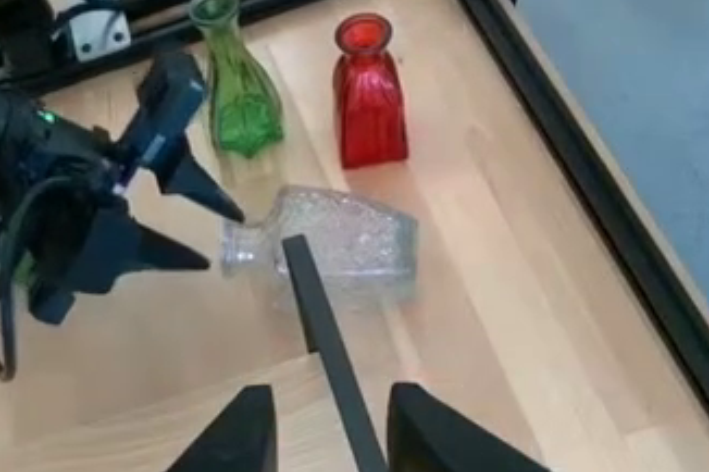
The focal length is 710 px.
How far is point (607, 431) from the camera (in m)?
0.43
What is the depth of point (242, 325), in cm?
50.5
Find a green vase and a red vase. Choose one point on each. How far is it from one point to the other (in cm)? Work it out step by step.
Green vase: pixel (246, 109), depth ~ 55.0 cm
Red vase: pixel (372, 140), depth ~ 52.3 cm
Offset across the image ~ 9.8 cm
Depth offset = 55.0 - 52.3 = 2.7 cm
Distance = sqrt(offset across the image**2 + depth offset**2) = sqrt(9.8**2 + 2.7**2) = 10.2 cm
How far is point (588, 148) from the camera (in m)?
0.51
